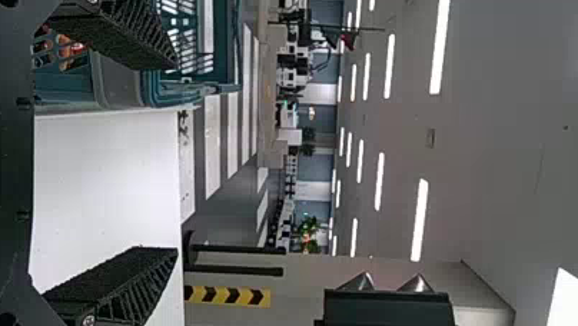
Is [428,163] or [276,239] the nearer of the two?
[428,163]

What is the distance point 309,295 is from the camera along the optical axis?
2.51m

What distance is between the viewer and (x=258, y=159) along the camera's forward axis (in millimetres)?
6770

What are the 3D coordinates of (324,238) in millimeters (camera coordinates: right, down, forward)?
(1204, 2569, 10634)

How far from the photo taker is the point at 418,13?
4.80 metres

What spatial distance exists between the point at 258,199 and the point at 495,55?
537.5 cm

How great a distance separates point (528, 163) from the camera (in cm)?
227.7

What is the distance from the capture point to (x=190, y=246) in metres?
2.81

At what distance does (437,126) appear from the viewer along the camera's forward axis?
3.90m

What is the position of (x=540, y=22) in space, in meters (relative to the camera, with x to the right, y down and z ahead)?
(1.851, -1.041, 2.225)

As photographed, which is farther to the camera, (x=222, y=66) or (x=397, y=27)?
(x=397, y=27)

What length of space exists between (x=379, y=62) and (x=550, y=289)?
595.3 cm

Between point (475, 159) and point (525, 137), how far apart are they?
69.5 cm

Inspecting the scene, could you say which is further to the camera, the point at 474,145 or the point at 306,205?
the point at 306,205

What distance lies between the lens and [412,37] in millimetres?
4974

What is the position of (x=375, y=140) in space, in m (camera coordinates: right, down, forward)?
(2.000, -0.513, 7.129)

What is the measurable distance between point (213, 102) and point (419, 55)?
3.22 m

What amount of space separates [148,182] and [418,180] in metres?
4.46

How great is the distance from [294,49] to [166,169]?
8.80m

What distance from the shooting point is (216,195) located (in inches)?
145.52

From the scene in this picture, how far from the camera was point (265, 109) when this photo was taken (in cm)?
707.0

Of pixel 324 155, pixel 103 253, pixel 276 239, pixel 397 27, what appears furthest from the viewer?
pixel 324 155

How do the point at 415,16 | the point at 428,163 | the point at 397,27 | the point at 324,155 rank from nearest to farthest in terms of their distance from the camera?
the point at 428,163
the point at 415,16
the point at 397,27
the point at 324,155
